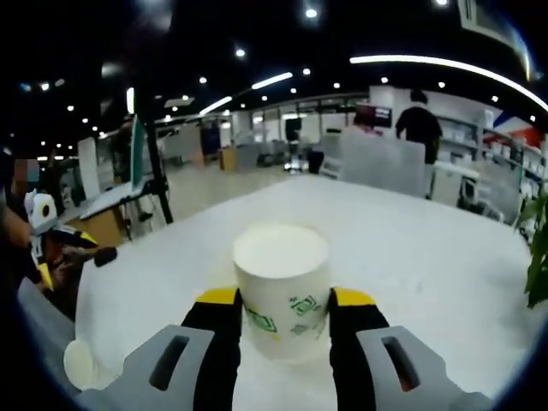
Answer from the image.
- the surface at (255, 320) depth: 3.5 inches
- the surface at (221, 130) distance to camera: 213.3 inches
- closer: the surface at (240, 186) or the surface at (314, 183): the surface at (314, 183)
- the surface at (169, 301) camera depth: 10.1 inches
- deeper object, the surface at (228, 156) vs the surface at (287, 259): the surface at (228, 156)
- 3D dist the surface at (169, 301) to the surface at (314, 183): 32.7 inches
